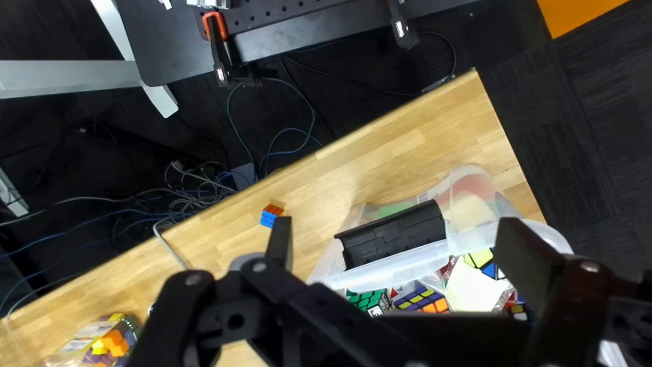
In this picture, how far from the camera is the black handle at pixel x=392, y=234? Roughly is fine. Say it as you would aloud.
Thirty-nine centimetres.

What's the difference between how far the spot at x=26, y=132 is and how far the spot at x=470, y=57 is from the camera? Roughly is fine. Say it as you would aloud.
Forty-eight centimetres.

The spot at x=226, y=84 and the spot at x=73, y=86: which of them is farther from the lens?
The spot at x=73, y=86.

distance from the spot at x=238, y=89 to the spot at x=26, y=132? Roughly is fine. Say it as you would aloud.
One hundred seven centimetres.

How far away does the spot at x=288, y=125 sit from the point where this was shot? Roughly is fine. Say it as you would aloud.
One hundred forty-five centimetres.

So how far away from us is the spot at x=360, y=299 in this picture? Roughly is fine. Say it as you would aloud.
Fifty-two centimetres.

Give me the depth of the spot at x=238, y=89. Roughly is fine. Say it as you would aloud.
One hundred forty-four centimetres.

